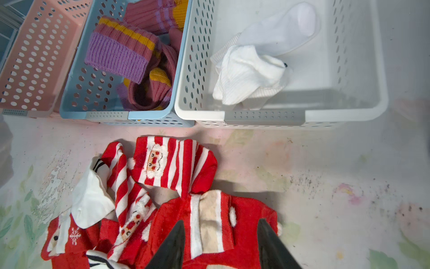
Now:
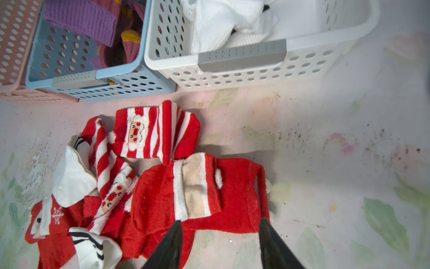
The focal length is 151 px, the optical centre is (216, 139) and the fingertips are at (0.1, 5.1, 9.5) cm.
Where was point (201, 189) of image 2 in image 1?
[216, 225]
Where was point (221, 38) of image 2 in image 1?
[244, 95]
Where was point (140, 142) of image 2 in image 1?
[158, 170]
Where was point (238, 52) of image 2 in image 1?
[262, 116]
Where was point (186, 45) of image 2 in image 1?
[207, 84]
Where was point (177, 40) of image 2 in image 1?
[200, 82]
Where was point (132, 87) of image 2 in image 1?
[155, 121]
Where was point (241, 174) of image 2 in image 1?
[255, 214]
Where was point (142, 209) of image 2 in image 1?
[159, 240]
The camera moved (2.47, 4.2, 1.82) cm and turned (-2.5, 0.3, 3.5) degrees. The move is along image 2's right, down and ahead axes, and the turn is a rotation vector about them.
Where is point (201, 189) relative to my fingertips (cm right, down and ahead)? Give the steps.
In image 1: (216, 225)
Lens distortion: small, but non-square pixels can throw off triangulation
Depth: about 19.2 cm
Right of the camera: about -1.9 cm
Down from the camera: about 5.9 cm
From the fingertips = (right, down, depth) - fingertips = (-1.9, 5.9, 19.2) - (0.1, 5.1, 9.5) = (-2.0, 0.8, 9.7) cm
Between the fingers? no
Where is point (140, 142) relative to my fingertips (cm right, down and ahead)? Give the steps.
In image 1: (158, 170)
Lens distortion: small, but non-square pixels can throw off triangulation
Depth: about 24.9 cm
Right of the camera = (x - centre x) * depth / focal length = (140 - 216) * 24.9 / 151 = -12.5 cm
Down from the camera = (y - centre y) * depth / focal length = (142 - 139) * 24.9 / 151 = 0.5 cm
From the fingertips = (right, down, depth) - fingertips = (-12.5, 0.5, 24.9) - (0.1, 5.1, 9.5) = (-12.6, -4.6, 15.4) cm
Between the fingers? no
